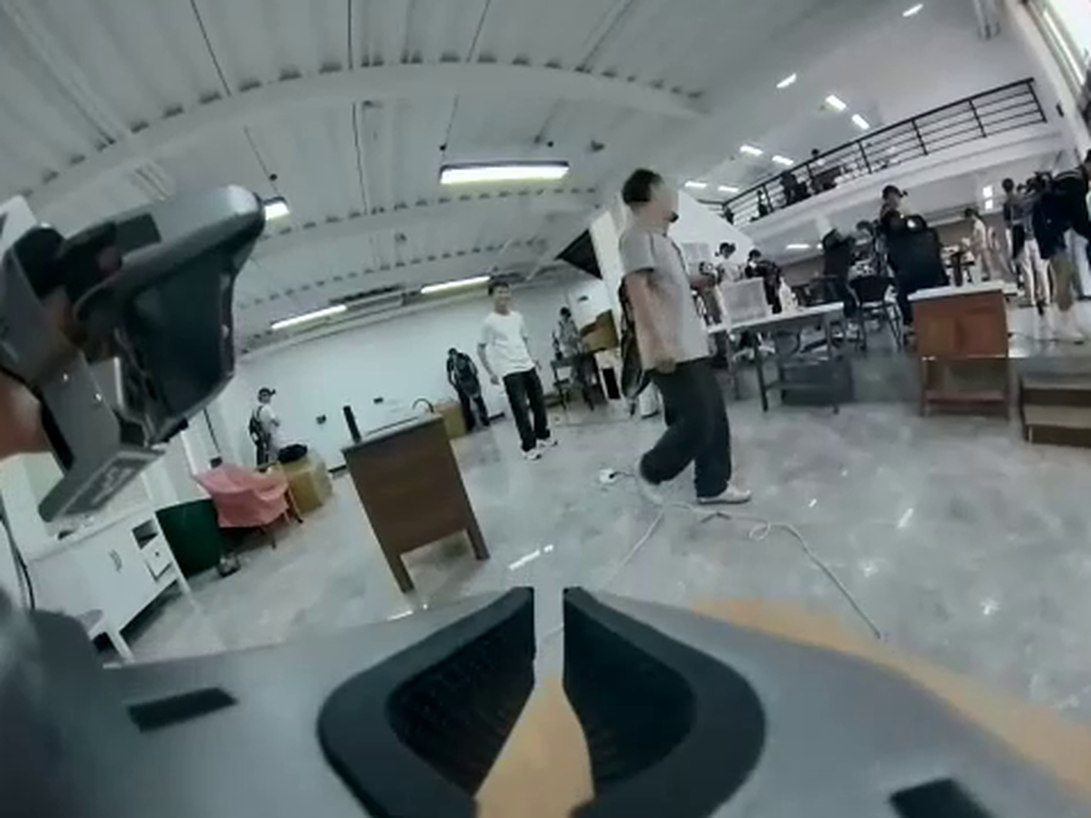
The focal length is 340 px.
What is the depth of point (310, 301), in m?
4.43
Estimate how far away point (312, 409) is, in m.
5.02
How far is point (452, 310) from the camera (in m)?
5.45
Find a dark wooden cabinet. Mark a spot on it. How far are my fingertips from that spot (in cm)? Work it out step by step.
Where the fingertips would meet: pixel (527, 580), depth ≈ 10.7 cm
Dark wooden cabinet: pixel (411, 491), depth ≈ 147.9 cm
Forward = object depth − fingertip depth = 147.9 − 10.7 = 137.2 cm
Right of the fingertips ≈ -61.6 cm
Down from the fingertips ≈ 27.7 cm
Total distance = √(forward² + right² + down²) = √(137.2² + (-61.6)² + 27.7²) = 152.9 cm
